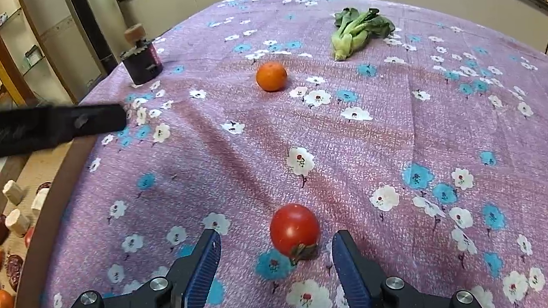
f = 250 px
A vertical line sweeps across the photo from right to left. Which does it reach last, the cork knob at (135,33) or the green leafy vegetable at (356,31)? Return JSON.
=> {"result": "the cork knob"}
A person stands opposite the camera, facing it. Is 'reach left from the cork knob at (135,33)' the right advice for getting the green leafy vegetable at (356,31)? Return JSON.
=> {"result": "yes"}
